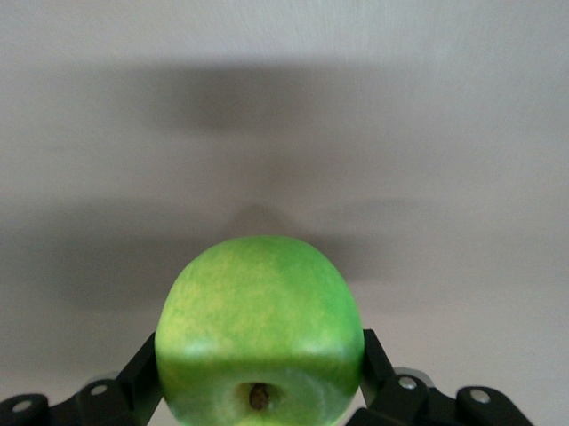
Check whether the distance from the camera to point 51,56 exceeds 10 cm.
Yep
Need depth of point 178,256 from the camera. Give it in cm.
Roughly 21.6 cm.
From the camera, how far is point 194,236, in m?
Around 0.210 m.
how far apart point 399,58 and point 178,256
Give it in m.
My estimate is 0.168 m.
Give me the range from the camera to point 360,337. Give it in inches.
Estimated at 5.0 in.
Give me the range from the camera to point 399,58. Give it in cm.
Close to 16.7 cm.
